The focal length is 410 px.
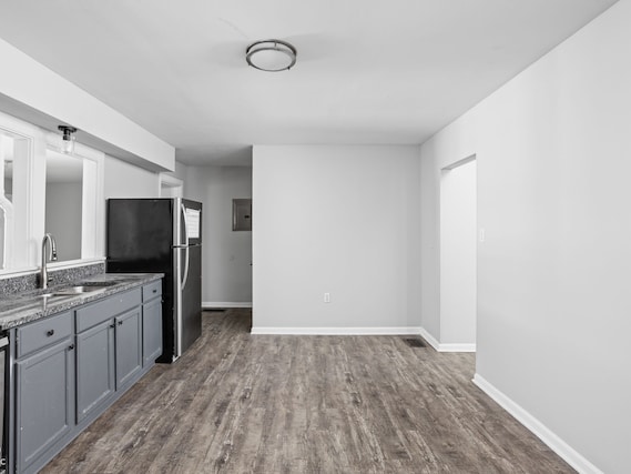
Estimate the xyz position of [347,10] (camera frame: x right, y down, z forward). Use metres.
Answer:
(0.16, -1.15, 2.07)

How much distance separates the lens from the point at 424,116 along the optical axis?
13.0 feet

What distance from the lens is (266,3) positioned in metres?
1.99

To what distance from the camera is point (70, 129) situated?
3.10 meters

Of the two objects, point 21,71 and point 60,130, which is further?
point 60,130

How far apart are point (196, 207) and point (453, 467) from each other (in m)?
3.59

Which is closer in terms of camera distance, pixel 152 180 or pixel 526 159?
pixel 526 159

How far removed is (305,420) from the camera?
9.36 ft

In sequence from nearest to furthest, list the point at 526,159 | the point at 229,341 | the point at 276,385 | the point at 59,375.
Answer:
the point at 59,375 → the point at 526,159 → the point at 276,385 → the point at 229,341

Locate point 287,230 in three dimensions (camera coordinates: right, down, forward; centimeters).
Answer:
(-36, -9, 520)

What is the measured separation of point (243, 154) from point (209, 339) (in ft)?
8.49

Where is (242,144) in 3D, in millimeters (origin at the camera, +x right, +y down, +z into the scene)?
(-932, -1170, 5166)

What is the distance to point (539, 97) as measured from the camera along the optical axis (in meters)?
2.66

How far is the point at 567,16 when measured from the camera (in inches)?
83.8

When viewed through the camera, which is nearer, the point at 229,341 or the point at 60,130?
the point at 60,130

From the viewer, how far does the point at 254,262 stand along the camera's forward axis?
17.0ft

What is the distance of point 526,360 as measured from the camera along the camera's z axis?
9.23ft

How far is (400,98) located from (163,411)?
3089 millimetres

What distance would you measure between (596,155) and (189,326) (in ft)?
12.9

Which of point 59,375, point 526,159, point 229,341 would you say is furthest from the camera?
point 229,341

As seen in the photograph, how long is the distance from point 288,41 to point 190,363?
3118mm

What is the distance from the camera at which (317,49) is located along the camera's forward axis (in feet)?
8.20

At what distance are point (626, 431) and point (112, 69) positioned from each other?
3623 mm
